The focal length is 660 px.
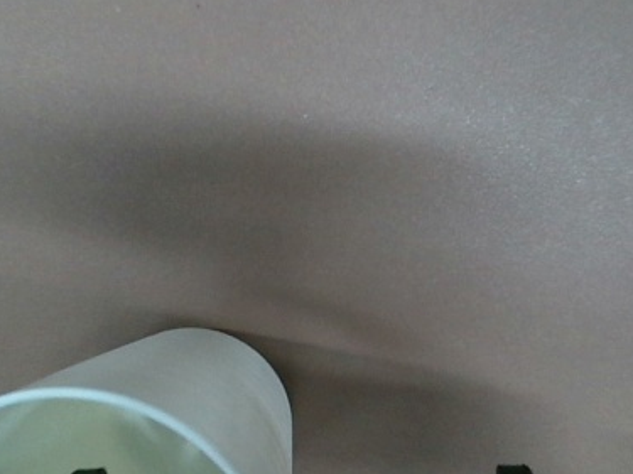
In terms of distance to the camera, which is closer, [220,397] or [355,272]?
[220,397]

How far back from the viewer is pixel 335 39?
0.179m

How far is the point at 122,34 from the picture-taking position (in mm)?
184

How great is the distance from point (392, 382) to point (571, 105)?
9.2 cm

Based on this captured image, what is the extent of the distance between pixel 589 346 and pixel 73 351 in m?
0.150

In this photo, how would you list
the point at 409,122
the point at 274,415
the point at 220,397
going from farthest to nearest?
the point at 409,122, the point at 274,415, the point at 220,397

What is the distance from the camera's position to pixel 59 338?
0.646 ft

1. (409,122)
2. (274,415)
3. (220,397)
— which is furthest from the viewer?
(409,122)

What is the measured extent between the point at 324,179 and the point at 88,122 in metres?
0.069

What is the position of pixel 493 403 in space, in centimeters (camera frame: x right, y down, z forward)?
(5.1, 4.8, 18.6)

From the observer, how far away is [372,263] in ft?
0.606

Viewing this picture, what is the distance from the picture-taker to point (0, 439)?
0.469 ft

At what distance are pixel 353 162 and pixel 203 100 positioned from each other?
0.046m

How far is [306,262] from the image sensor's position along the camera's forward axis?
0.612 feet

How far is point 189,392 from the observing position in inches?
5.01

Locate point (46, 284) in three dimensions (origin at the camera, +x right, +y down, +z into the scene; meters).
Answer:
(-0.079, 0.014, 0.195)

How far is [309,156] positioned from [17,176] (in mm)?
85

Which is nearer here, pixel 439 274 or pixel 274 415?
pixel 274 415

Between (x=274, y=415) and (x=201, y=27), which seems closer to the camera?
(x=274, y=415)

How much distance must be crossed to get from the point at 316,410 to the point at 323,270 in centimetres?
4.2

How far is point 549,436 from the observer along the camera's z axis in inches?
7.30

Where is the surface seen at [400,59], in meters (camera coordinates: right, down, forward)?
(0.023, -0.048, 0.178)

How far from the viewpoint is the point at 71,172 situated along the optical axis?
7.50 inches
